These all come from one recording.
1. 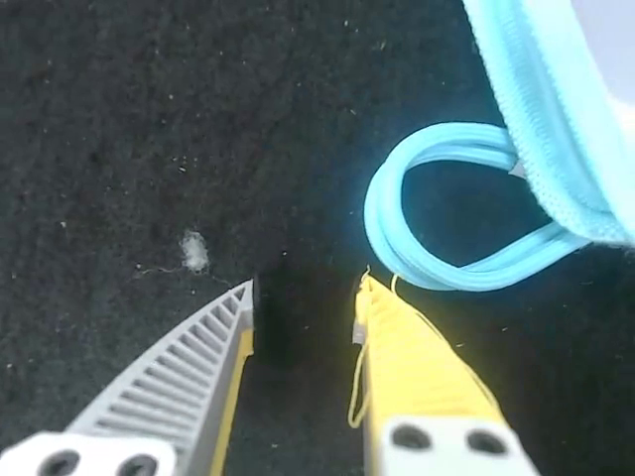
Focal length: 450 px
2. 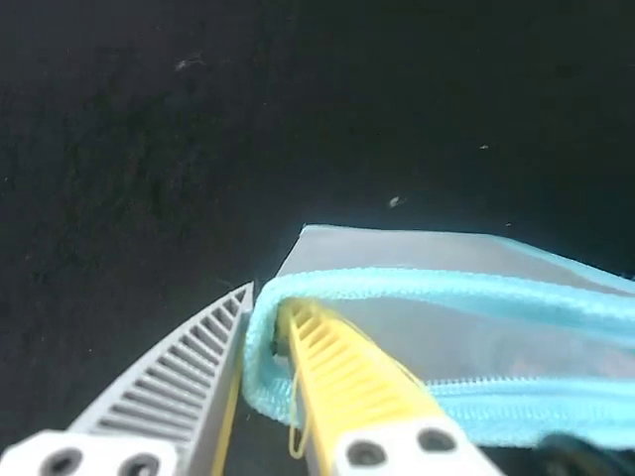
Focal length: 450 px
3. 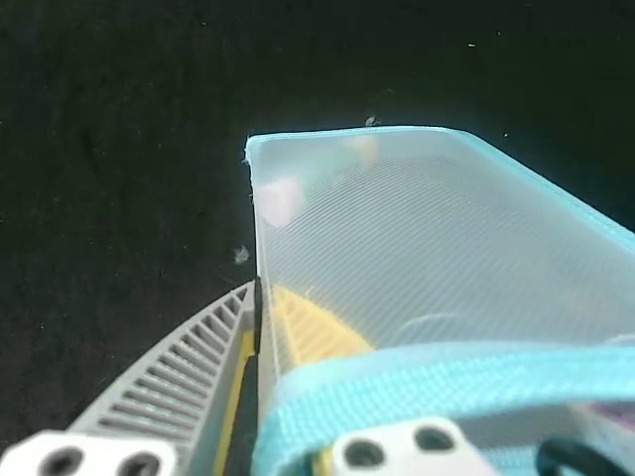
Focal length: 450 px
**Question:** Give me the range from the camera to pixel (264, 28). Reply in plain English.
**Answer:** Along the camera's viewing axis, pixel (264, 28) is 27.4 cm out.

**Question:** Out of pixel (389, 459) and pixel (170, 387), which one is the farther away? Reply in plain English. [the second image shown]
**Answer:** Of the pair pixel (389, 459) and pixel (170, 387), the one farther out is pixel (170, 387).

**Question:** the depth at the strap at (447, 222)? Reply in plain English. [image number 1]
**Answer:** In camera coordinates, the strap at (447, 222) has a depth of 13.0 cm.

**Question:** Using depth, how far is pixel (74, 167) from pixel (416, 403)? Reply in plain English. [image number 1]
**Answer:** The straight-line distance between pixel (74, 167) and pixel (416, 403) is 10.6 cm.

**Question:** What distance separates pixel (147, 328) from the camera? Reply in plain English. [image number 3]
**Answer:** The z-distance from the camera to pixel (147, 328) is 25.9 cm.

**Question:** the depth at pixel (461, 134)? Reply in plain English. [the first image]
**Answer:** Judging by eye, pixel (461, 134) is 12.0 cm from the camera.

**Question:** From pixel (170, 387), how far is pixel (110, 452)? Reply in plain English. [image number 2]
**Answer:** The distance from pixel (170, 387) to pixel (110, 452) is 2.3 cm.

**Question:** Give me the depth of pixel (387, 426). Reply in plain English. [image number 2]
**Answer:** Pixel (387, 426) has a depth from the camera of 7.8 cm.

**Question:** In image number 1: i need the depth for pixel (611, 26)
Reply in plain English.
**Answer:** The camera sees pixel (611, 26) at a depth of 13.0 cm.

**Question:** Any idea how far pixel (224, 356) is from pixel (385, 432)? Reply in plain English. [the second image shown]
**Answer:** Between pixel (224, 356) and pixel (385, 432), the distance is 4.3 cm.

